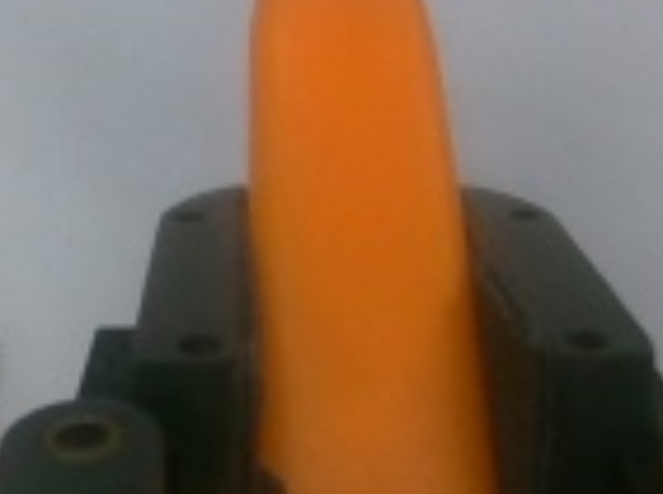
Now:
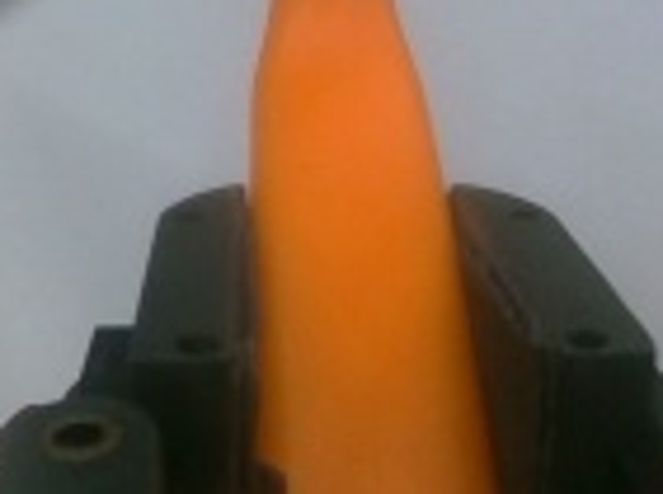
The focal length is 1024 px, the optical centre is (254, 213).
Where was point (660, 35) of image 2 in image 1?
out of view
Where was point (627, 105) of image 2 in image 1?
out of view
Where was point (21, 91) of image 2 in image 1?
out of view
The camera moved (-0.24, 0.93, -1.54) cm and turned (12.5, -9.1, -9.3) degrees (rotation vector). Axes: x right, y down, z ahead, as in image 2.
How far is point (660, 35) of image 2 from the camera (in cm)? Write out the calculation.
Match in image 1: out of view, so can't triangulate
Depth by eye ≈ 26.5 cm
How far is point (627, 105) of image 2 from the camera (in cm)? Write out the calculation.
Match in image 1: out of view, so can't triangulate
Depth by eye ≈ 24.6 cm
